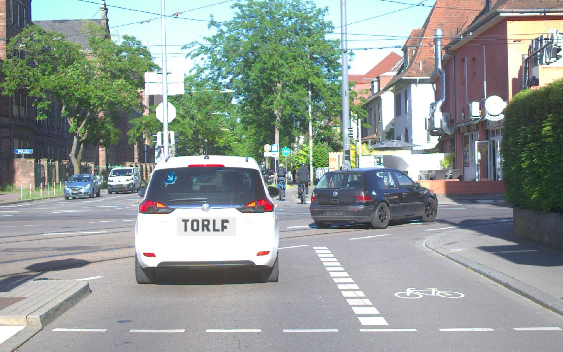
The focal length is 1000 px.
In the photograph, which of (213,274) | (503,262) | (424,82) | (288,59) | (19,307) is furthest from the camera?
(288,59)

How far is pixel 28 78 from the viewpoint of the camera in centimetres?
7715

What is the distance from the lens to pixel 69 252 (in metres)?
17.8

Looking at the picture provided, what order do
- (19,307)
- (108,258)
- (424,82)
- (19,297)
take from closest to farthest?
(19,307) < (19,297) < (108,258) < (424,82)

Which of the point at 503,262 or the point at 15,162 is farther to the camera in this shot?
the point at 15,162

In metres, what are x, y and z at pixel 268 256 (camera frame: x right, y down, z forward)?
(-0.13, 0.99, 11.84)

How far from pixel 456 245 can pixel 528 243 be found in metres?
1.28

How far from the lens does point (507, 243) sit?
57.4 feet

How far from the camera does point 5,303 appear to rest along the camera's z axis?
10.2m

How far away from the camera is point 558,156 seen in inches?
598

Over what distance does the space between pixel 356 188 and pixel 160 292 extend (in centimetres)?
1066

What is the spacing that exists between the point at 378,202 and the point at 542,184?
6.38 metres

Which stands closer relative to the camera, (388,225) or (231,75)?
(388,225)

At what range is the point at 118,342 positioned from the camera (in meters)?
8.63

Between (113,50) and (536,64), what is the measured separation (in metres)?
44.5

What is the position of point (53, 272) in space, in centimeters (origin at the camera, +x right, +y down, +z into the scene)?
(-325, 143, 1443)

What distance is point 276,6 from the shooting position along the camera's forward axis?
79.4 meters

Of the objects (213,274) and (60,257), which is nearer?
(213,274)

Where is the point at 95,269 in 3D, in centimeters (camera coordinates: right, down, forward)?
(-269, 141, 1465)

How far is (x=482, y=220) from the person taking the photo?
982 inches

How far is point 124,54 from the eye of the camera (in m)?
77.4

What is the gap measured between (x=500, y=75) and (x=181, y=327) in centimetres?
3719

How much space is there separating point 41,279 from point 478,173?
39.8 m
